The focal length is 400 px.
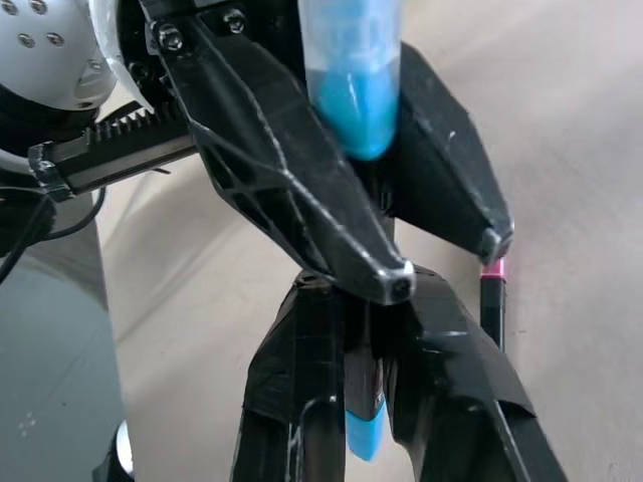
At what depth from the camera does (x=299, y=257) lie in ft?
0.211

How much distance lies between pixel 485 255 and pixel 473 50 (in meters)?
0.206

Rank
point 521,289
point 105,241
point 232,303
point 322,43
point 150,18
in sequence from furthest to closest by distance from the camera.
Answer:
point 105,241 > point 232,303 > point 521,289 > point 150,18 > point 322,43

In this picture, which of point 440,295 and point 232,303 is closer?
point 440,295

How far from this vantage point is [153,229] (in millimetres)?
279

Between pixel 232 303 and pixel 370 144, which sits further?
pixel 232 303

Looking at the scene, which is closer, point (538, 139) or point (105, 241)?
point (538, 139)

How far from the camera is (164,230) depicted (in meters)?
0.273

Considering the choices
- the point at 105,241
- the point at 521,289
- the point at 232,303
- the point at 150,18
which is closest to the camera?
the point at 150,18

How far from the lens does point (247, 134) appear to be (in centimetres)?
6.3

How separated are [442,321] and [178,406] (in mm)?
185

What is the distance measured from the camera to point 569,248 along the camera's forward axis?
16.0 cm

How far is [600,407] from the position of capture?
134 millimetres

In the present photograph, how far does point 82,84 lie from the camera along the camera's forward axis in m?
0.148

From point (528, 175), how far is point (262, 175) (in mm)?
159

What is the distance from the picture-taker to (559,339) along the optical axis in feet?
0.486

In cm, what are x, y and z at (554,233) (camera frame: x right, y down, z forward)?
(9.9, -0.3, 16.5)

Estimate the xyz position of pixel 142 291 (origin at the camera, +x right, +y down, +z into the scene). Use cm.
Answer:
(-11.3, 3.3, 25.6)

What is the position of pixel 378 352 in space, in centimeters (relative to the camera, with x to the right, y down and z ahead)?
(1.2, 2.2, 7.7)

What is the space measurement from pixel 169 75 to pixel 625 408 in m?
0.168

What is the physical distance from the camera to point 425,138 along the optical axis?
0.062m

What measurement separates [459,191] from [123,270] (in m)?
0.266

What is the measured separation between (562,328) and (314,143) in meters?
0.138
